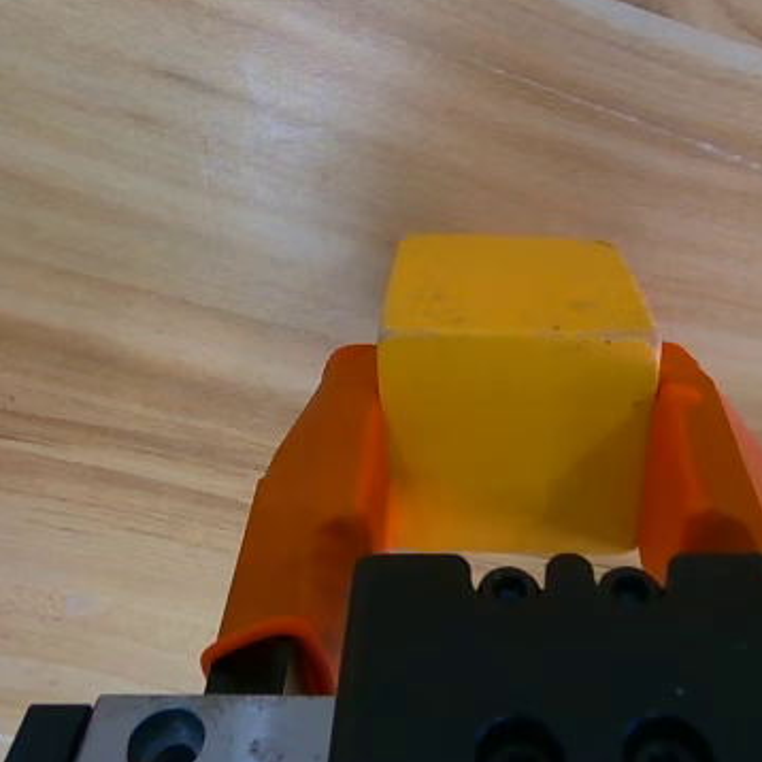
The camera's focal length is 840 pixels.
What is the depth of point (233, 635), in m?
0.09
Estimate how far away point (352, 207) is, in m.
0.16
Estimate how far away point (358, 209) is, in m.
0.16
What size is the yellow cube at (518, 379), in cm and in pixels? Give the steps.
Actual size ≈ 5.3 cm
Endpoints: (516, 551), (521, 236)
Apparent size = √((521 - 516)² + (551 - 236)²) = 315 px
